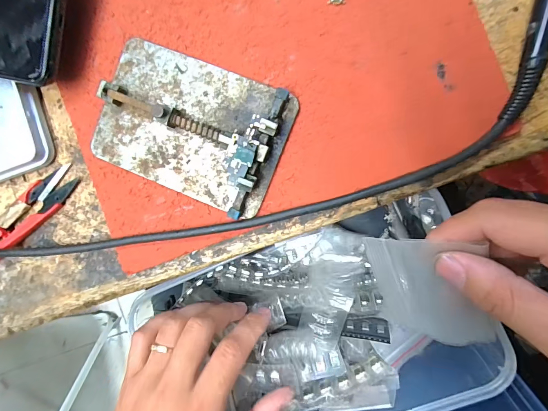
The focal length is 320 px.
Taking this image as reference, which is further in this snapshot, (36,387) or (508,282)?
(36,387)

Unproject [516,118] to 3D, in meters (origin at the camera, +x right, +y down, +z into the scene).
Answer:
(0.136, -0.049, 0.178)

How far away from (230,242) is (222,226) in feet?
0.050

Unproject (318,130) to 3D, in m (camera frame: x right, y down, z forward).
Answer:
(0.027, -0.046, 0.192)

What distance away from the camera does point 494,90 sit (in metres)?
0.178

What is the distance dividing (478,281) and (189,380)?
0.183 m

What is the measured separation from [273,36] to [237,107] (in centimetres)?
4.8

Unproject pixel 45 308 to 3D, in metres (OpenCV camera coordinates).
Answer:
(-0.160, 0.072, 0.222)

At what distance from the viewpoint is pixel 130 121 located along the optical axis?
0.663 feet

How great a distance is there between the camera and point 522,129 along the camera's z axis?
18.3cm

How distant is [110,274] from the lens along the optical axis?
8.49 inches

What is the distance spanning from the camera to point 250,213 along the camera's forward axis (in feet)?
0.643

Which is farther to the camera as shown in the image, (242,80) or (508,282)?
(242,80)

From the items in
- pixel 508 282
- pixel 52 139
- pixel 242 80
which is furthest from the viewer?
pixel 52 139

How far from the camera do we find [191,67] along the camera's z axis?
0.195m

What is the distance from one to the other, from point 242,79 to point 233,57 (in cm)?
1.7

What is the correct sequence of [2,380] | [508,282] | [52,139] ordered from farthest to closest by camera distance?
[2,380] → [52,139] → [508,282]

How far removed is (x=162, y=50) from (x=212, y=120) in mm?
55

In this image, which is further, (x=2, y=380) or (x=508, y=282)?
(x=2, y=380)

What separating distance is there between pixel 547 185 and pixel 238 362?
2.017 feet

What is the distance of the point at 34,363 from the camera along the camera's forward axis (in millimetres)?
1033

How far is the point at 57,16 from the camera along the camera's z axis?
180mm

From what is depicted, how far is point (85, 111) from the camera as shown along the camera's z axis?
0.681 ft
